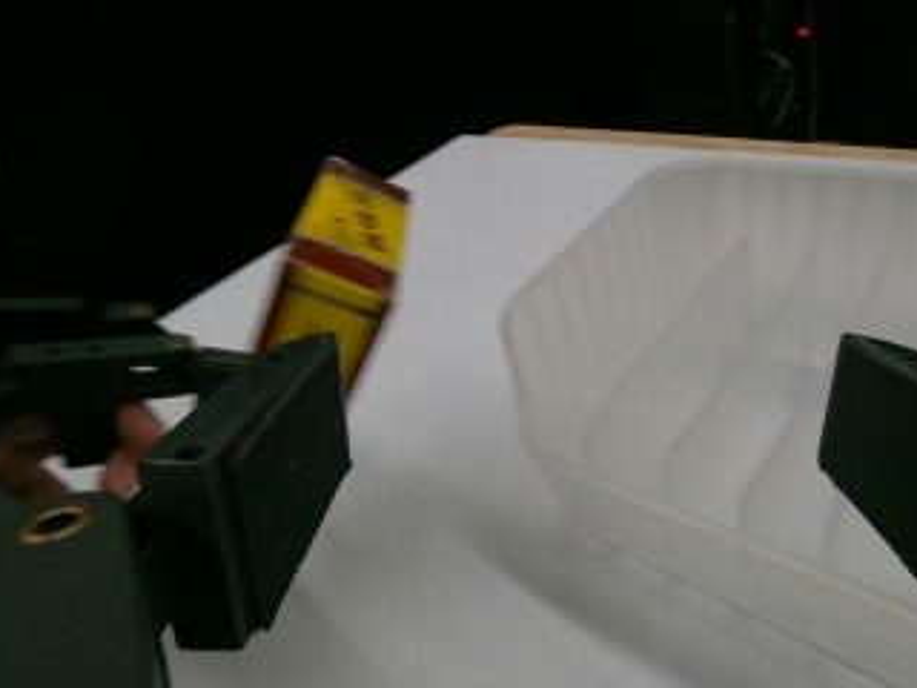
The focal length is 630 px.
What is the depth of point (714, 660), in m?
0.194
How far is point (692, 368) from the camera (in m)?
0.244
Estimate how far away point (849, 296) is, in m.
0.246
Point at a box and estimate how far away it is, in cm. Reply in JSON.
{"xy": [674, 325], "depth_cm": 22.9}
